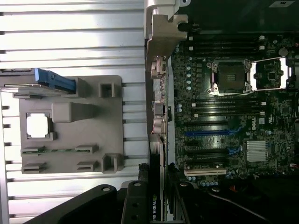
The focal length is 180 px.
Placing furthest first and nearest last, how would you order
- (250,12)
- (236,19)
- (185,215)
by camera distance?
(236,19) → (250,12) → (185,215)

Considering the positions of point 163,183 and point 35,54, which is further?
point 35,54

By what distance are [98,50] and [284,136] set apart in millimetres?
444

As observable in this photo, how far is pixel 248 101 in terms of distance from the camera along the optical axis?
1.277ft

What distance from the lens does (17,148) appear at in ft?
1.31

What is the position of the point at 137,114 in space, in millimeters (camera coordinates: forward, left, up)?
(406, 25, -1)

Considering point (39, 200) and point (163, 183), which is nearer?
point (163, 183)

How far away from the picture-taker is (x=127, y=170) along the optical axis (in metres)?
0.41

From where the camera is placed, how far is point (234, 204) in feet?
0.28

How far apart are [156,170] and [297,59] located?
0.45m

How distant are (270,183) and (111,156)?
322 mm

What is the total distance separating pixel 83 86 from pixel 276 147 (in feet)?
1.43

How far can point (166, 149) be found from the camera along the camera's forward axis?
0.14 m

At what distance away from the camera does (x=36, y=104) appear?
38.8cm

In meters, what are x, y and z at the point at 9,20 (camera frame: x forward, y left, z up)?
(0.394, 0.302, 0.203)

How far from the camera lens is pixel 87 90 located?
395 millimetres

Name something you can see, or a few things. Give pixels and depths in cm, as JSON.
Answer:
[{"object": "motherboard", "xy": [234, 117], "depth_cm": 39.0}, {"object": "gpu", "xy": [156, 186], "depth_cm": 13.5}]

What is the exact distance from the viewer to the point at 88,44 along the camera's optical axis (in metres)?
0.40
